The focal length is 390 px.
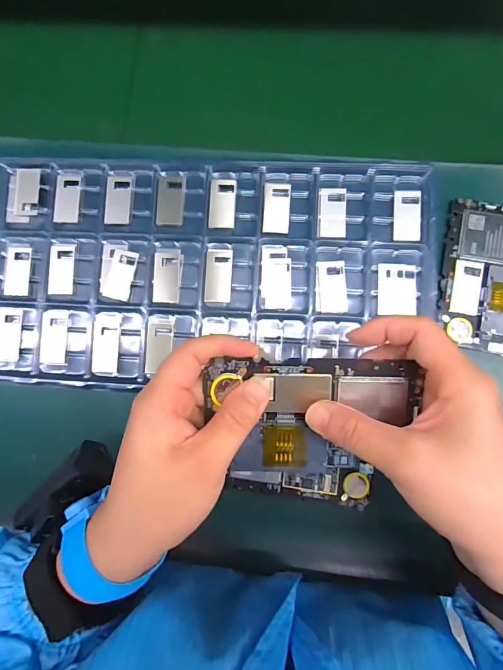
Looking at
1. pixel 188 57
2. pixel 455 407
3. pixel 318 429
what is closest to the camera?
pixel 455 407

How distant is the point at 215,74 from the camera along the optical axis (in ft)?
2.107

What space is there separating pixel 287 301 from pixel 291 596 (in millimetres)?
210

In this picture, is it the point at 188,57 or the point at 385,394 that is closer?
the point at 385,394

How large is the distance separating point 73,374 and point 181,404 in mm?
174

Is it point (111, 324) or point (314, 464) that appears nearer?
point (314, 464)

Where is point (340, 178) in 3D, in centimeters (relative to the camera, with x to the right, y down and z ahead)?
(7.7, -13.5, 33.7)

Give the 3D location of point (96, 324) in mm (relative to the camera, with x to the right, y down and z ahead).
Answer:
(-134, -9, 330)

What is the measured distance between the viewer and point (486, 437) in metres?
0.182

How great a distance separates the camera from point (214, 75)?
0.642 m

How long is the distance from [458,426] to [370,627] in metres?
0.137

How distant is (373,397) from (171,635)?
0.551 ft

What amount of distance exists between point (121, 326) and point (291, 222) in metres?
0.172

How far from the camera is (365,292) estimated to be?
32.8cm

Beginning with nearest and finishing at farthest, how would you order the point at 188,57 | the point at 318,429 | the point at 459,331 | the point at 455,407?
the point at 455,407 < the point at 318,429 < the point at 459,331 < the point at 188,57

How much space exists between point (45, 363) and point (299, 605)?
26.9cm

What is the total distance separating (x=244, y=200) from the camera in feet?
1.109

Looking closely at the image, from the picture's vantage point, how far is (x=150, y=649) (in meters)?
0.198

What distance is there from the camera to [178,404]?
0.670 feet

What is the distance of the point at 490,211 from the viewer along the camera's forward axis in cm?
33.5

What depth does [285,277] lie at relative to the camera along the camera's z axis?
33.3 cm

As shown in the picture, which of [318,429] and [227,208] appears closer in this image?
[318,429]

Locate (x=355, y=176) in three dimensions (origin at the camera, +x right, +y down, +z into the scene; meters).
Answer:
(0.089, -0.136, 0.336)
